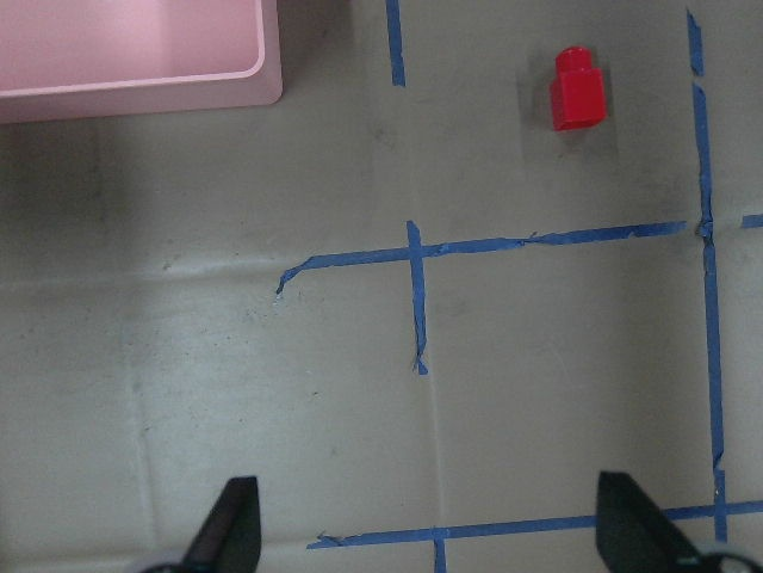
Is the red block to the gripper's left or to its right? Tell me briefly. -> To grasp the red block, the jaws have to slide right.
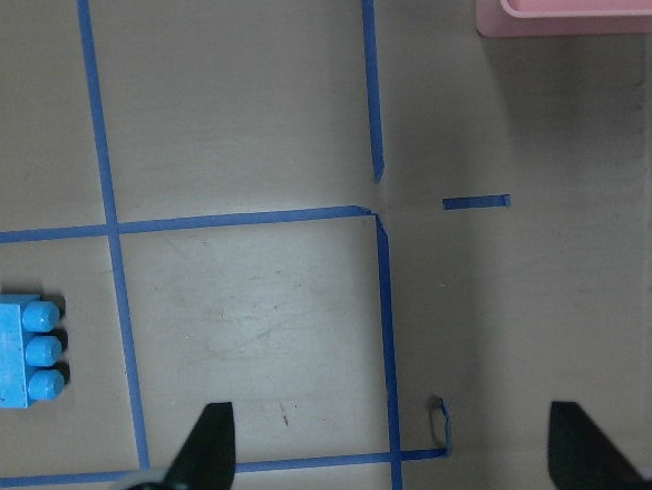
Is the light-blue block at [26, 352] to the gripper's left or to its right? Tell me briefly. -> To grasp the light-blue block at [26, 352], the jaws have to slide left.
